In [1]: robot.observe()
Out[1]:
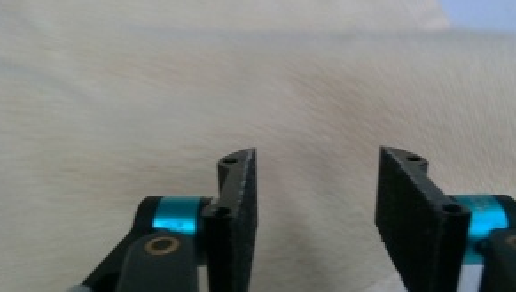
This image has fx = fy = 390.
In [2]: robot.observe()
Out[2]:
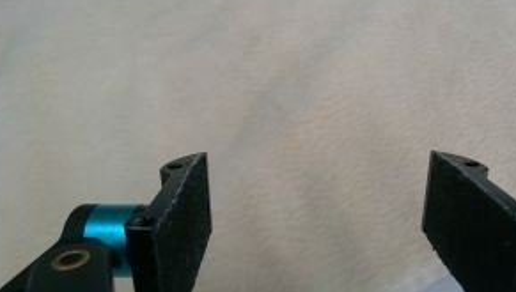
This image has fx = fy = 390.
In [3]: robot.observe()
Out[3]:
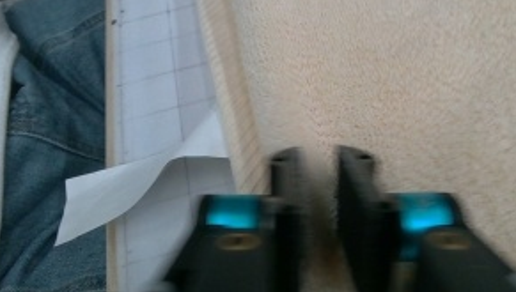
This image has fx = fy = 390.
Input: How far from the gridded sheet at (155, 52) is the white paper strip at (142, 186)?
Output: 6.5cm
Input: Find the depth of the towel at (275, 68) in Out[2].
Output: 20.4cm
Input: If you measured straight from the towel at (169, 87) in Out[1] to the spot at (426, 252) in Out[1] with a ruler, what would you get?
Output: 11.0cm
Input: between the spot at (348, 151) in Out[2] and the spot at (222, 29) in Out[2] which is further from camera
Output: The spot at (222, 29) in Out[2]
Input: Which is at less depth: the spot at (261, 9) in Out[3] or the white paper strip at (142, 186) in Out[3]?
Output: The white paper strip at (142, 186) in Out[3]
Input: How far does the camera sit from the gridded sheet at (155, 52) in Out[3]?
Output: 17.1cm
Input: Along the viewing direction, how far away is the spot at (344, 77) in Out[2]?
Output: 19.6cm
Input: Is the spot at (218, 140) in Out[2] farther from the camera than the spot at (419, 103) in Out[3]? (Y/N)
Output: Y
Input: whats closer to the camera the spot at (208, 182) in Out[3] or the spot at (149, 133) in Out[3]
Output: The spot at (208, 182) in Out[3]
